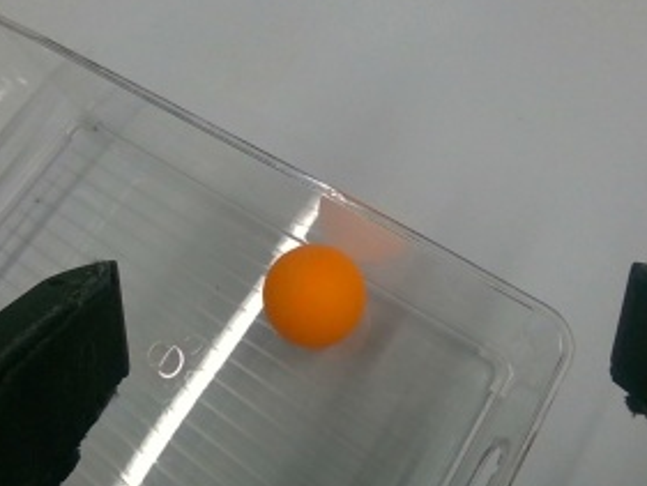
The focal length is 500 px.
Would you mind estimating how wide the small orange ball at pixel (311, 284) is (mm)? Answer in a sentence.
The true width of the small orange ball at pixel (311, 284) is 38 millimetres.
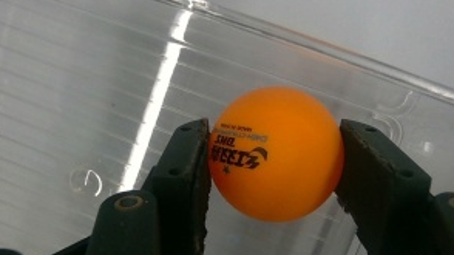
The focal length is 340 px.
Would you mind estimating how wide the orange ball at pixel (275, 144) is (mm)? Answer in a sentence.
The true width of the orange ball at pixel (275, 144) is 33 millimetres.
